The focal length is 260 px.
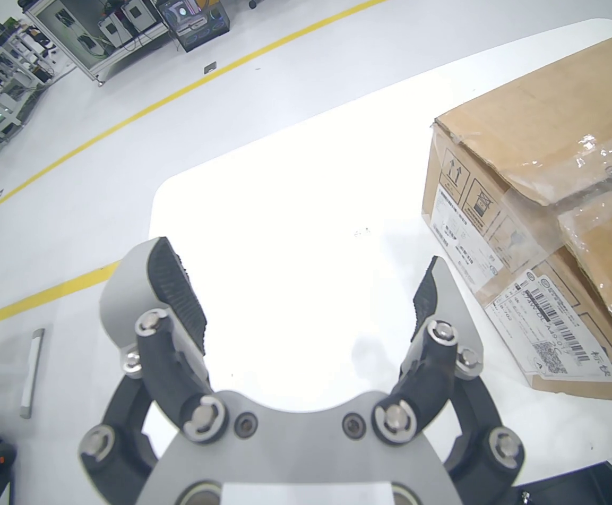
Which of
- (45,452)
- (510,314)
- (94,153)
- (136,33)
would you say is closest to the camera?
(510,314)

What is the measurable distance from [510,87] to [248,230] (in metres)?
0.38

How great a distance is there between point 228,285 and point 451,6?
2.17m

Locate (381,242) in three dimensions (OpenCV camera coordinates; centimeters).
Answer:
(10.6, -1.4, 35.9)

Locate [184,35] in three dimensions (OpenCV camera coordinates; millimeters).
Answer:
(-1071, -1911, 2062)

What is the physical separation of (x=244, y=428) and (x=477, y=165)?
225 mm

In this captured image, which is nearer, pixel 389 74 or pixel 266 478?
pixel 266 478

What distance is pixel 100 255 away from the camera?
144.4 cm

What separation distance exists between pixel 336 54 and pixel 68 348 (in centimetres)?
229.6

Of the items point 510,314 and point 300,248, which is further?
point 300,248

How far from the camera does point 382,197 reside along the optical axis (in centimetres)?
38.5

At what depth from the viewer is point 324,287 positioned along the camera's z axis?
1.178 feet

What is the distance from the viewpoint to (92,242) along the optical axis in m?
1.51

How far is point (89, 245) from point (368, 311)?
186.6 cm

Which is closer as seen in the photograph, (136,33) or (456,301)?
(456,301)

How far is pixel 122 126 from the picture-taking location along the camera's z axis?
1.97 metres

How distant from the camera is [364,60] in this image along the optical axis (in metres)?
1.44

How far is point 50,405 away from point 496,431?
1.85 m

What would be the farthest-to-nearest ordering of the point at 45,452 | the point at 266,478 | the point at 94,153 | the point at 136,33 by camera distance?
the point at 136,33
the point at 94,153
the point at 45,452
the point at 266,478

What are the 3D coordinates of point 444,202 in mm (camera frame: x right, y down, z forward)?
(146, -53, 266)

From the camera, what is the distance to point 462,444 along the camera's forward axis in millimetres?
72

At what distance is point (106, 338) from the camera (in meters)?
1.20

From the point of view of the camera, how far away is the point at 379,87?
4.368ft
